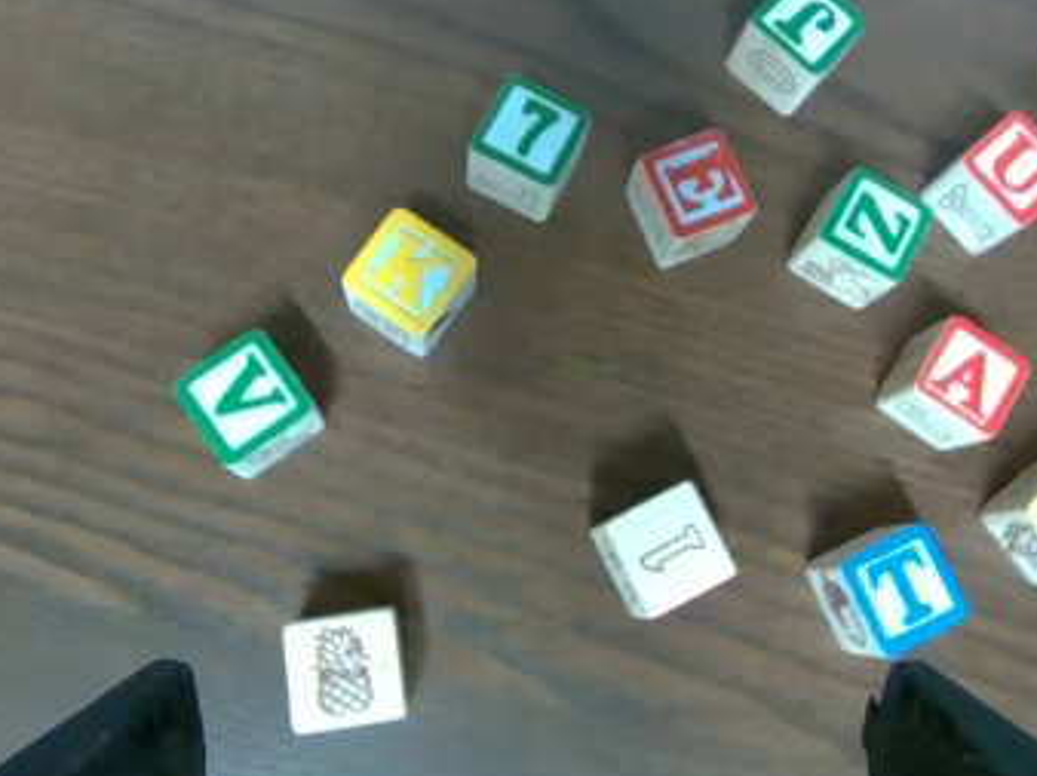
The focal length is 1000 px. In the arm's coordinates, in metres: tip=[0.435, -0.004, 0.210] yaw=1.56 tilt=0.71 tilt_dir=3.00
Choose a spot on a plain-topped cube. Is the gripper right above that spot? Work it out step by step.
Plain-topped cube: at (661, 547)
Going straight down, the gripper lands at: (442, 652)
Gap right in the image ≈ 0.061 m
Gap up in the image ≈ 0.031 m
Image right, in the arm's axes = (cos(yaw), sin(yaw)) = (cos(1.56), sin(1.56)) = (0.011, 1.000)
Image up, in the arm's axes = (-sin(yaw), cos(yaw)) = (-1.000, 0.011)
Move = gap right × image right + gap up × image up = 0.061 × (0.011, 1.000) + 0.031 × (-1.000, 0.011) = (-0.030, 0.061) m
New position = tip + move = (0.435, -0.004) + (-0.030, 0.061) = (0.405, 0.057) m
Distance to move = √((-0.030)² + 0.061²) = 0.068 m
Lined up (within 0.02 m)? 0.068 ≥ 0.02, so no
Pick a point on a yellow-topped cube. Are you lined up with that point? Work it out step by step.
Yellow-topped cube: at (409, 277)
Going straight down, the gripper lands at: (442, 652)
Gap right in the image ≈ -0.013 m
Gap up in the image ≈ 0.108 m
Image right, in the arm's axes = (cos(yaw), sin(yaw)) = (cos(1.56), sin(1.56)) = (0.011, 1.000)
Image up, in the arm's axes = (-sin(yaw), cos(yaw)) = (-1.000, 0.011)
Move = gap right × image right + gap up × image up = -0.013 × (0.011, 1.000) + 0.108 × (-1.000, 0.011) = (-0.108, -0.012) m
New position = tip + move = (0.435, -0.004) + (-0.108, -0.012) = (0.327, -0.016) m
Distance to move = √((-0.108)² + (-0.012)²) = 0.109 m
Lined up (within 0.02 m)? 0.109 ≥ 0.02, so no
